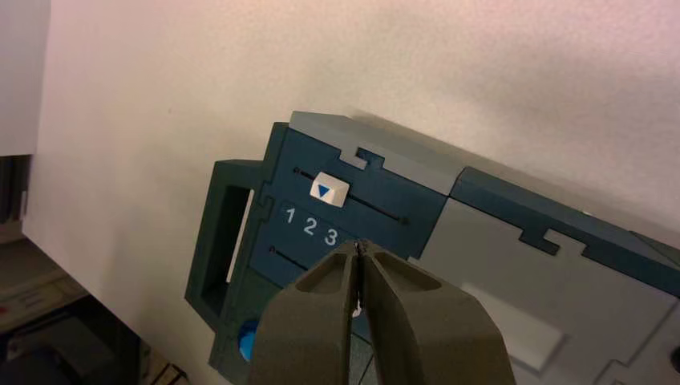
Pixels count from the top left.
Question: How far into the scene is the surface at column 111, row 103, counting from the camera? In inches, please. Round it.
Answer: 16 in

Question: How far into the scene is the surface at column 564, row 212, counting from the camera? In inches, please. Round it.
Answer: 7 in

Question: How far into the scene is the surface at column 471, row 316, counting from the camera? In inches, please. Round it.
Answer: 3 in

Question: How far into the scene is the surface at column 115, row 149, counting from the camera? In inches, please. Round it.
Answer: 16 in

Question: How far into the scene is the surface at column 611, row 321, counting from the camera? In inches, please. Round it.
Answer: 6 in

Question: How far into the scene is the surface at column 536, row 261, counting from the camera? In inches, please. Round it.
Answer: 6 in

